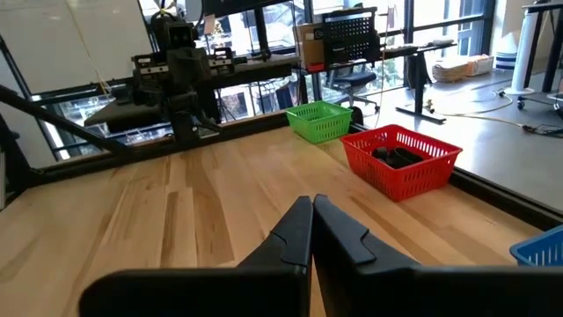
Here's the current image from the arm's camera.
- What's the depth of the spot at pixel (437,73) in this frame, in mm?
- 4192 millimetres.
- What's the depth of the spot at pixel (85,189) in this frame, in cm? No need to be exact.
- 59 centimetres.
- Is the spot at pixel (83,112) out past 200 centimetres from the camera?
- Yes.
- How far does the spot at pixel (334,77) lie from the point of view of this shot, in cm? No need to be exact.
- 359 centimetres.
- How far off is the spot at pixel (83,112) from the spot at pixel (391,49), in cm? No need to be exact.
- 308 centimetres.
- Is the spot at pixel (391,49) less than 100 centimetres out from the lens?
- No.
